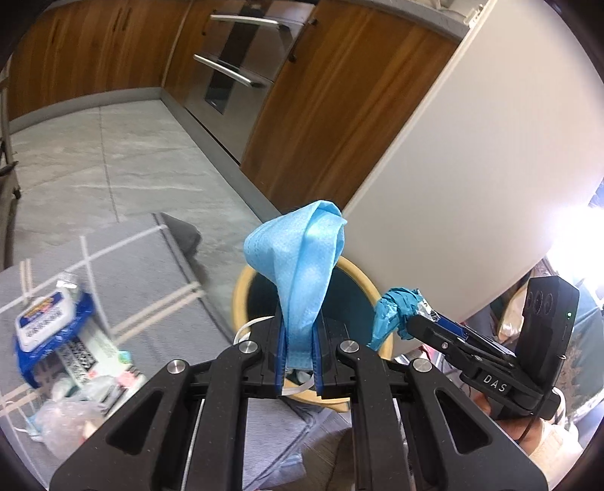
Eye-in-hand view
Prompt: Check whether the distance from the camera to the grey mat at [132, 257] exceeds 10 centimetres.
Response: Yes

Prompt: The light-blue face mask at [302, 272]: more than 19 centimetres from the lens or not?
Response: No

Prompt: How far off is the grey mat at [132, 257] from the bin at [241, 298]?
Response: 17.4 centimetres

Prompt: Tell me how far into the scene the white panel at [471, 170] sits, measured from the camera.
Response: 25.7 centimetres

